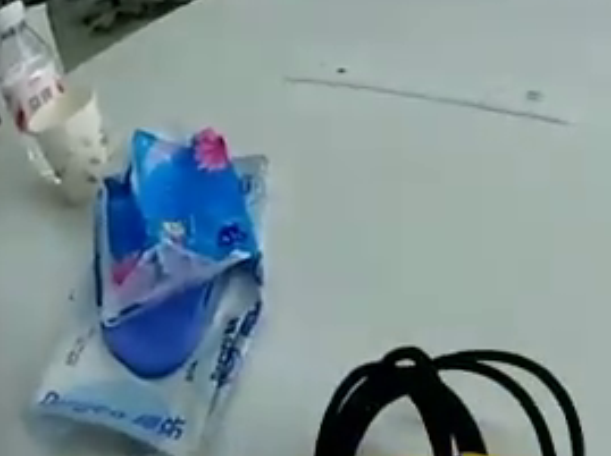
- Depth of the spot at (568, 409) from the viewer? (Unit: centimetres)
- Looks like 18.0 centimetres.
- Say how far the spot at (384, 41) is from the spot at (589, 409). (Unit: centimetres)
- Roughly 46.4 centimetres.
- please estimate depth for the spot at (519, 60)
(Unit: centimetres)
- 44.9 centimetres or so.
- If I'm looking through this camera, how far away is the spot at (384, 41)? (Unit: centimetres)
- Roughly 52.8 centimetres.
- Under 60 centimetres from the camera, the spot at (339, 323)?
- yes
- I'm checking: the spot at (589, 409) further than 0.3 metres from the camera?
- no
